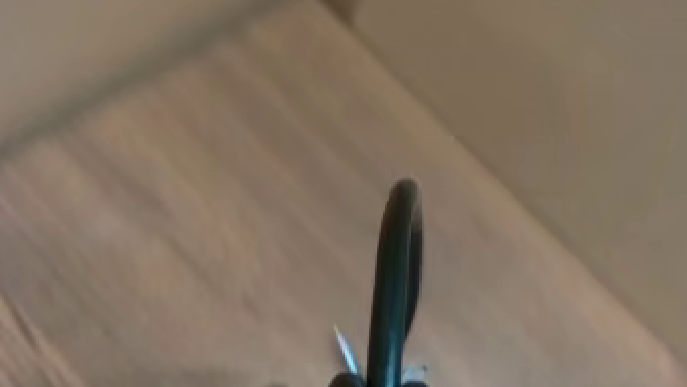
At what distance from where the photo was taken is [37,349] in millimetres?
457

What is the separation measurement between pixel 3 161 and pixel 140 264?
0.129 metres

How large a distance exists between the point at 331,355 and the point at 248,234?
116 mm

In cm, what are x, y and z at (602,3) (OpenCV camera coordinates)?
(18.4, -13.5, 45.0)

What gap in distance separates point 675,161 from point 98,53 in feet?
1.471

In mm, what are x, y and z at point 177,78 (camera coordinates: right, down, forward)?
(-142, -100, 578)

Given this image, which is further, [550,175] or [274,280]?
[550,175]

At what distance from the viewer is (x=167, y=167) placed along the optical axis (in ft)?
1.768

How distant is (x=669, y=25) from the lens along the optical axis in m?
0.424

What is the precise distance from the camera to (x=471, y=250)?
58.1cm

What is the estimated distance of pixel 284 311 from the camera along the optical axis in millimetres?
512

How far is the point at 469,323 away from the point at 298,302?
145 millimetres

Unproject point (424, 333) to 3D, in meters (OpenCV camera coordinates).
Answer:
(0.066, 0.113, 0.534)

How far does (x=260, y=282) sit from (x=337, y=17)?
0.944ft

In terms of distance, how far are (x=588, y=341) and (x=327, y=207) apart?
26.0 centimetres

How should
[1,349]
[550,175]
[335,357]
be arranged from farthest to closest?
1. [550,175]
2. [335,357]
3. [1,349]

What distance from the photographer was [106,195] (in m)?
0.516

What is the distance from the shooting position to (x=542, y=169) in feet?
1.903

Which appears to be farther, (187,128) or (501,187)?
(501,187)

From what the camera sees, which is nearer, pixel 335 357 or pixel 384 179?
pixel 335 357

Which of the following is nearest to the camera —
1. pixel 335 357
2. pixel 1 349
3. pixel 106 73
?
pixel 1 349

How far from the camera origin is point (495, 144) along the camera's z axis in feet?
1.984

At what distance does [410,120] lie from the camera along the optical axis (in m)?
0.626
